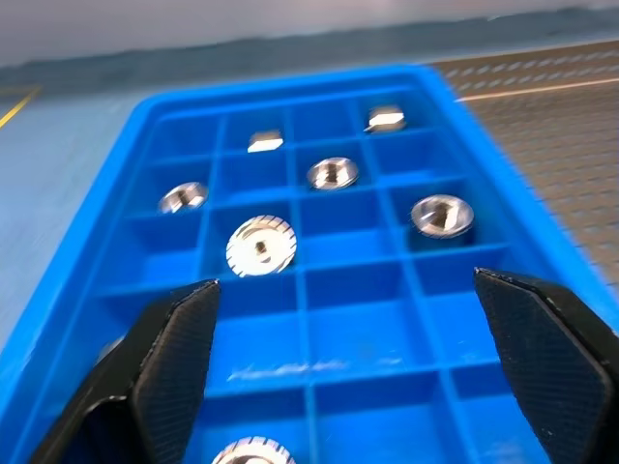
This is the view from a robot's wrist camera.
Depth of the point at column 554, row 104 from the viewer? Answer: 37.7 cm
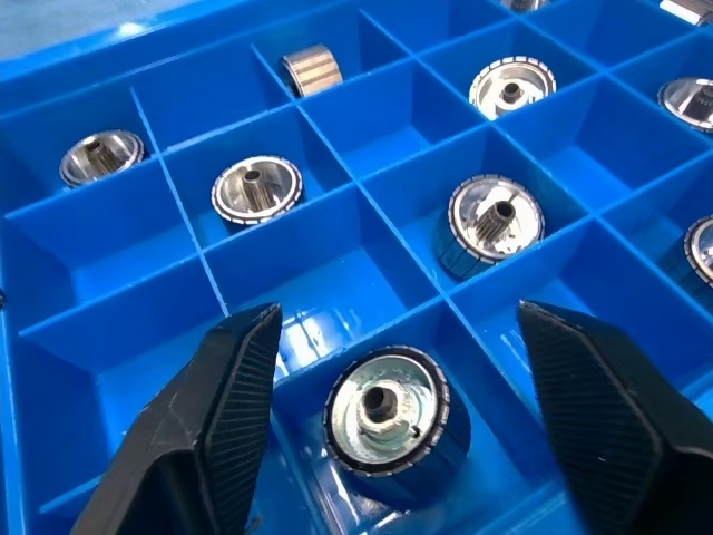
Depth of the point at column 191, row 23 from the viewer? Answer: 18.2 cm
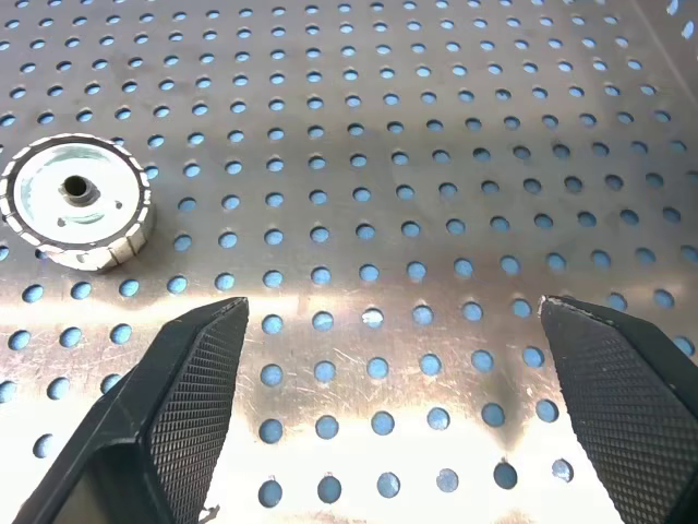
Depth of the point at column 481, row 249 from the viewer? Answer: 17.3 cm
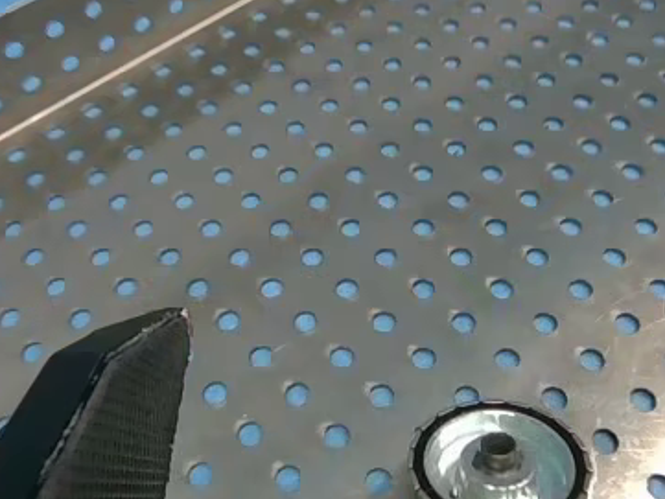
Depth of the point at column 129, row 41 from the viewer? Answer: 29.9 cm
